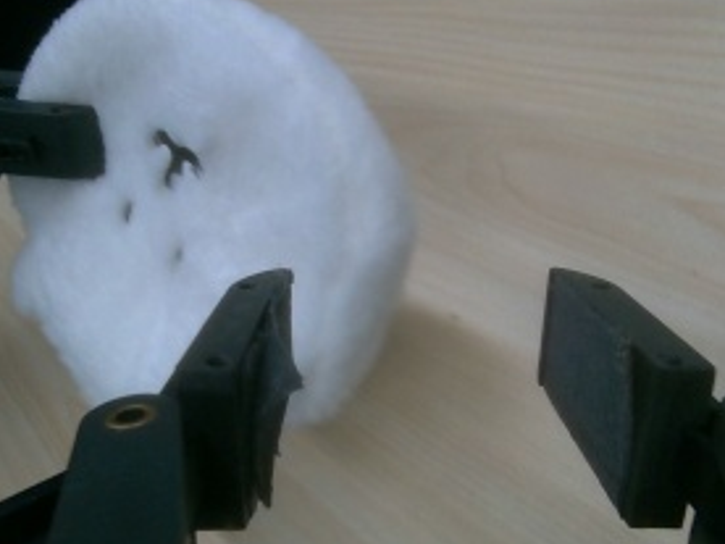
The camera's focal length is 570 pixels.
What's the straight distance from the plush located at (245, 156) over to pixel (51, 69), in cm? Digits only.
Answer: 7.6
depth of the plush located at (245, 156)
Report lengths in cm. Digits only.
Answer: 17.2
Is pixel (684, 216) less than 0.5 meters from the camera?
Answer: yes
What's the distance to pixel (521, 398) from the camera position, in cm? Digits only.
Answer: 18.2
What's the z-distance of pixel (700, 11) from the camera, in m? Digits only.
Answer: 0.225
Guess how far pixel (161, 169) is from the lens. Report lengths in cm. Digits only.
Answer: 18.7
